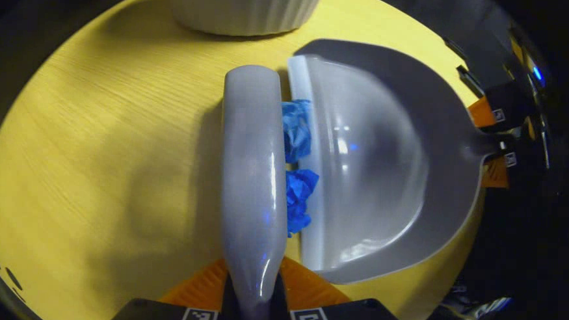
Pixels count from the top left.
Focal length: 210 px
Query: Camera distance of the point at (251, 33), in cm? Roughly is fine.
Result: I'd say 18 centimeters.
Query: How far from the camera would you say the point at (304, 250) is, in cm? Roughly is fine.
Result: I'd say 16 centimeters.
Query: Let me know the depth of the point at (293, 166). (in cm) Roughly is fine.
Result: It's 16 centimeters away.
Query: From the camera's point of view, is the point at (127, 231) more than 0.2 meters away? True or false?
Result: false
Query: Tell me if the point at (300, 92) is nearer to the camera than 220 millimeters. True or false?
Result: true
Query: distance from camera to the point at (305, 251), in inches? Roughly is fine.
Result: 6 inches.
